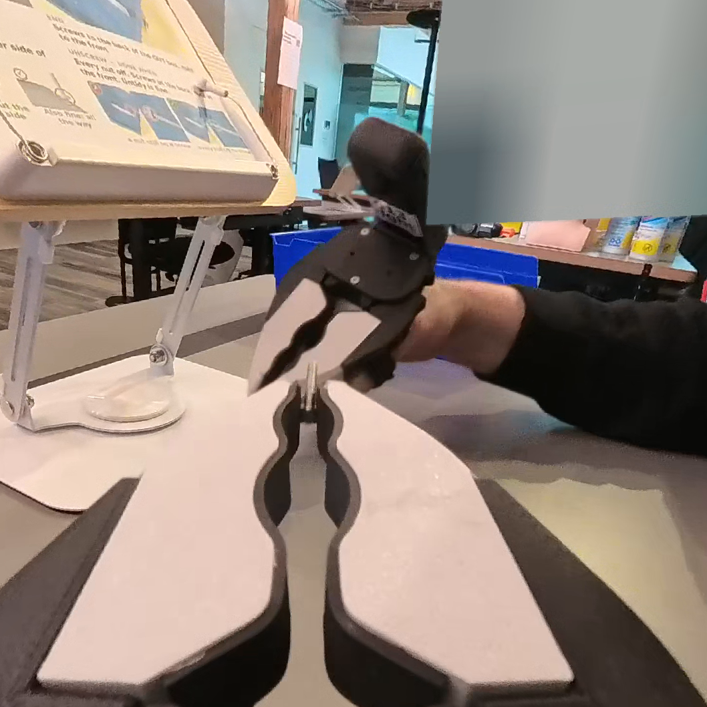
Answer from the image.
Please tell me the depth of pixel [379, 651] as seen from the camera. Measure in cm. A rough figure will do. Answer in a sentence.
Seen from the camera, pixel [379, 651] lies at a depth of 6 cm.

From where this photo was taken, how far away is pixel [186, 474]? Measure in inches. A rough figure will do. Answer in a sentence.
Pixel [186, 474] sits 4 in from the camera.

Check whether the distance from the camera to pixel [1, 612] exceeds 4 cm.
Yes.

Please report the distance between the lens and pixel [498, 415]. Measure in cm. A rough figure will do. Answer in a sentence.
The camera sees pixel [498, 415] at a depth of 49 cm.

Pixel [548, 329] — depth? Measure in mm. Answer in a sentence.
The camera is separated from pixel [548, 329] by 436 mm.

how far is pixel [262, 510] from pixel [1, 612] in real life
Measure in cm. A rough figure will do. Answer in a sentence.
The vector from pixel [1, 612] to pixel [262, 510] has a length of 4 cm.

